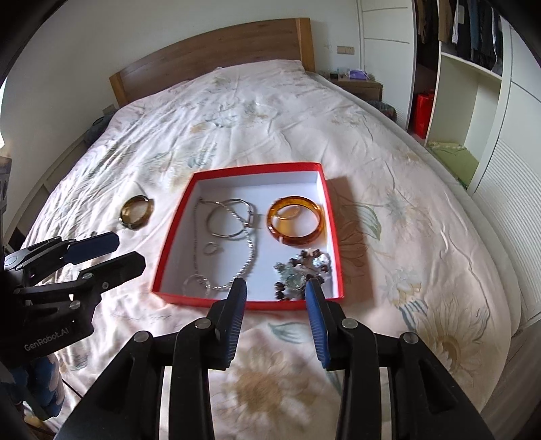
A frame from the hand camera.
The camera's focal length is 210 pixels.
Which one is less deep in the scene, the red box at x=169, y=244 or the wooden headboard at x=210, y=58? red box
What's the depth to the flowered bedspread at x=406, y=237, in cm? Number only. 22.2
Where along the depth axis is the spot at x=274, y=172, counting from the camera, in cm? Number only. 31.5
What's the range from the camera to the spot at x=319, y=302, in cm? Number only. 9.7
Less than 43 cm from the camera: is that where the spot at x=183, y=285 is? Yes
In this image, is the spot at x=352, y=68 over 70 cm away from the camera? Yes
